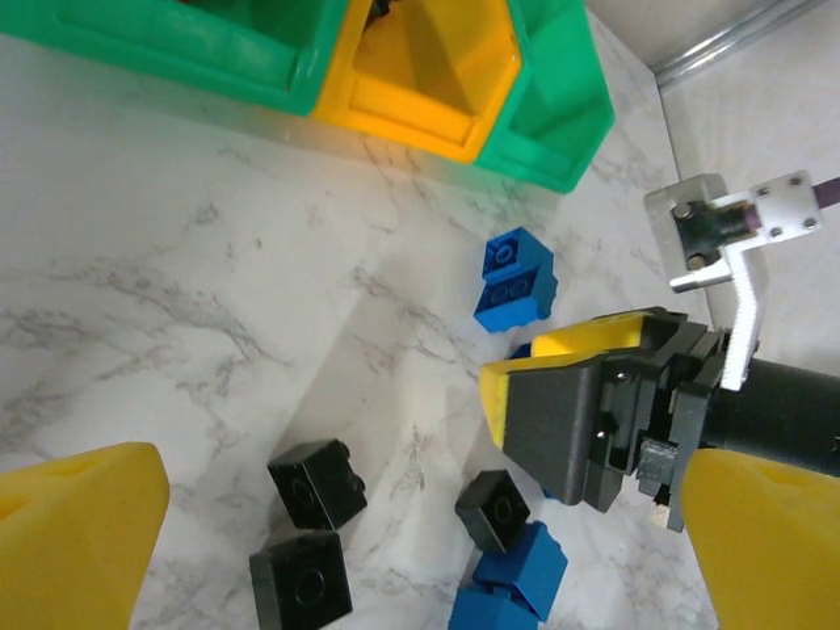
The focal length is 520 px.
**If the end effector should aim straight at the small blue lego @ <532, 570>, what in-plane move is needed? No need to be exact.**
6 cm to the right, 18 cm down

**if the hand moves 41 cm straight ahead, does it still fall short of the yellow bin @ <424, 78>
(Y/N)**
N

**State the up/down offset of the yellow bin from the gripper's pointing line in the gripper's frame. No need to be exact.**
4 cm up

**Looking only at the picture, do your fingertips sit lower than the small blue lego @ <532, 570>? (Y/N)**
N

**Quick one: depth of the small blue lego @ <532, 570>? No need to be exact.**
27 cm

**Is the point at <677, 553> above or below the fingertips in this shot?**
below

